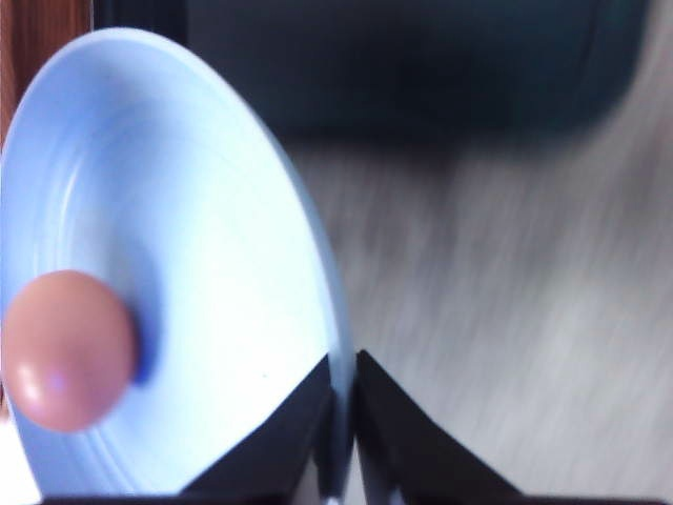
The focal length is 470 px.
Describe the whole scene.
A black gripper at the bottom edge is closed on the rim of a pale, bluish-white dish, which holds a smooth, reddish-brown, egg-like object. Behind it is a blurry grey surface, with a large dark object across the top. A strip of reddish-brown shows at the upper left.
Check whether point column 317, row 456 lies at a greater depth than point column 74, row 219. True or false?
False.
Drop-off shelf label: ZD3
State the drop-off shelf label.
The drop-off shelf label is ZD3.
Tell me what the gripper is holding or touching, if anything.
The rim of a pale blue bowl or plate.
What is the depth value of point column 74, row 437? A rough figure will do. Write numbers in words.
One hundred ninety-one millimetres.
Looking at this photo, what's the depth of point column 511, row 450? A rough figure will do. Write numbers in words.
One hundred seventy-one millimetres.
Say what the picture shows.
A gripper holds a light blue dish with a brown, egg-like object in it above a blurry grey surface.
Please report how much more distance separates the camera from the egg seen at column 68, row 350 than from point column 322, row 246. A rough figure will do. Write numbers in words.
Sixty-eight millimetres.
